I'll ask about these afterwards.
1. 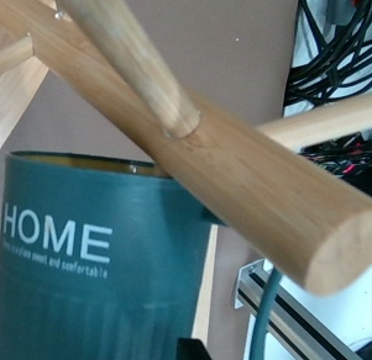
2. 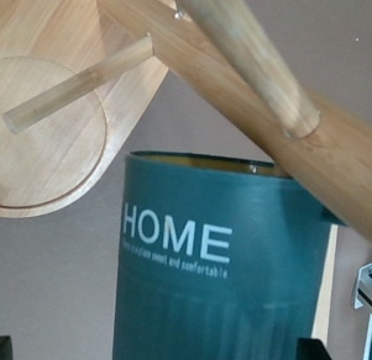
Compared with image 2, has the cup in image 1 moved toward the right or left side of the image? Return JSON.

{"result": "left"}

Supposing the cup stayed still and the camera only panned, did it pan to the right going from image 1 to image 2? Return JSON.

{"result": "no"}

